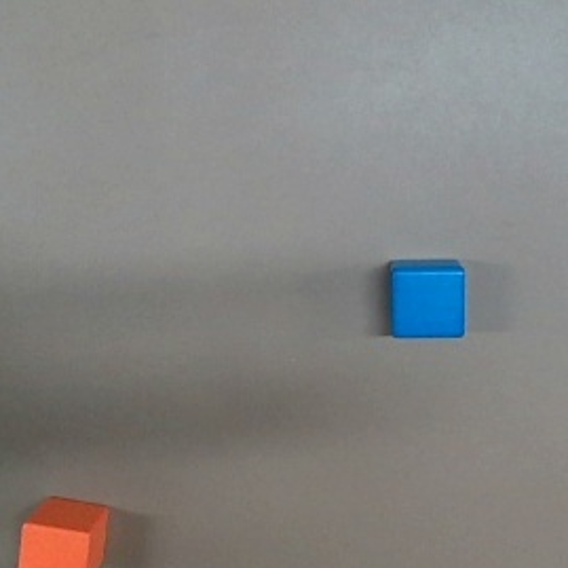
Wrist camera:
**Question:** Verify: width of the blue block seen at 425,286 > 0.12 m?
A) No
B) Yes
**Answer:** A)

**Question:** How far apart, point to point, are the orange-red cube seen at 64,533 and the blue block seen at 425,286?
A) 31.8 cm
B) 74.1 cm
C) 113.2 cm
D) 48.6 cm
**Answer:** A)

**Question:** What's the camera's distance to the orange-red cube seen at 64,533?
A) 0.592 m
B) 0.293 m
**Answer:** A)

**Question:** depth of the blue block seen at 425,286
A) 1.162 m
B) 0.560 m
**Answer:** B)

